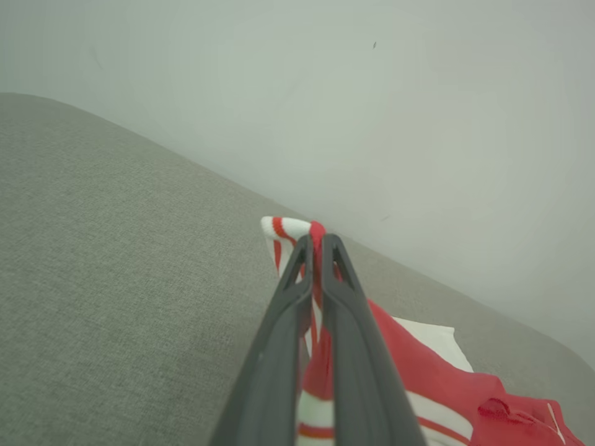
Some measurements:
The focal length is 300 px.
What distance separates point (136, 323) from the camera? about 0.206 metres
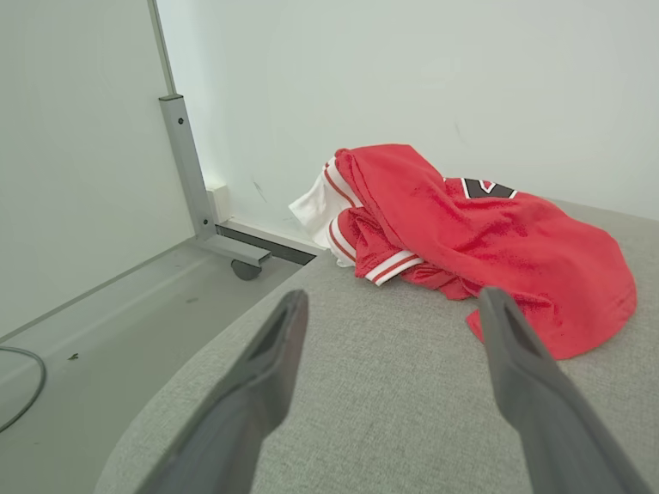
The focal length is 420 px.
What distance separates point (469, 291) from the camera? about 0.299 metres
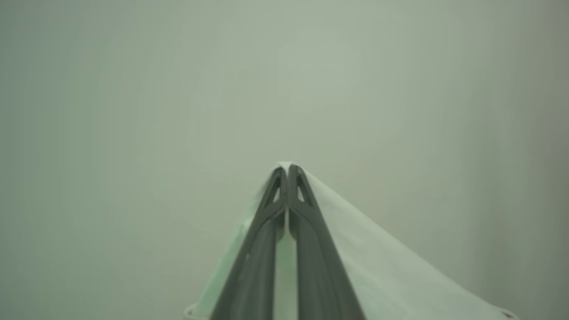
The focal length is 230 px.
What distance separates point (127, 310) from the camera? about 0.308 metres
